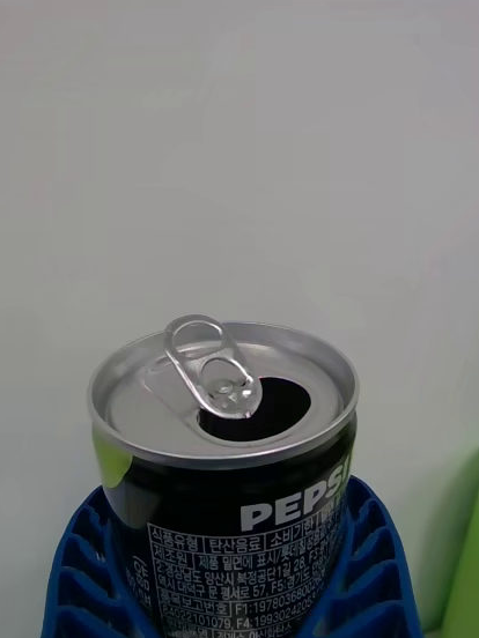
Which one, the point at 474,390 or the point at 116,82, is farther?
the point at 474,390

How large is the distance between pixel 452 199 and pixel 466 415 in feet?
0.59

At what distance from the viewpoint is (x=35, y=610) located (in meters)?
0.29

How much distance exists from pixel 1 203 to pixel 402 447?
1.067 ft

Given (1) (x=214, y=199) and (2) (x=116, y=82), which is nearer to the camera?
(2) (x=116, y=82)

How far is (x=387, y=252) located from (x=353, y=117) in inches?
3.42

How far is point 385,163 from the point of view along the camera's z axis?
0.28 m

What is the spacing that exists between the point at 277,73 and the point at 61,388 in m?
0.21

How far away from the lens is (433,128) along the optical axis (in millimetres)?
289

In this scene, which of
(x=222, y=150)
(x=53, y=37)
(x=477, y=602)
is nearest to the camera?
(x=53, y=37)

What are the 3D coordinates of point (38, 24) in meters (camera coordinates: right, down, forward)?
(-0.092, -0.135, 0.209)

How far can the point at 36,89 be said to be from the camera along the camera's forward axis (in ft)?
0.71

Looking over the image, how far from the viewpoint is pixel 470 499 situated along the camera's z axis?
16.19 inches

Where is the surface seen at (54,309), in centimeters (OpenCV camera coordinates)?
(-9.9, -0.5, 24.3)

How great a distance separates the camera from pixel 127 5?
8.61 inches

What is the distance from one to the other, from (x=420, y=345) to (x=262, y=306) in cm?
13.3

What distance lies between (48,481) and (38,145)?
0.19m

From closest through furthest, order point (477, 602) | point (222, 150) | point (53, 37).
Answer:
point (53, 37) → point (222, 150) → point (477, 602)

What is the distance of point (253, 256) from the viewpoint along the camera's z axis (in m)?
0.27

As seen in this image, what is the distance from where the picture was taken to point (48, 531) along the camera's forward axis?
0.28 m

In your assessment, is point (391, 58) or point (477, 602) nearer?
point (391, 58)

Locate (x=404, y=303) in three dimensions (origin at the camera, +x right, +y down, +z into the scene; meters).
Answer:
(0.115, -0.011, 0.319)

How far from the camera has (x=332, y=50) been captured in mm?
256
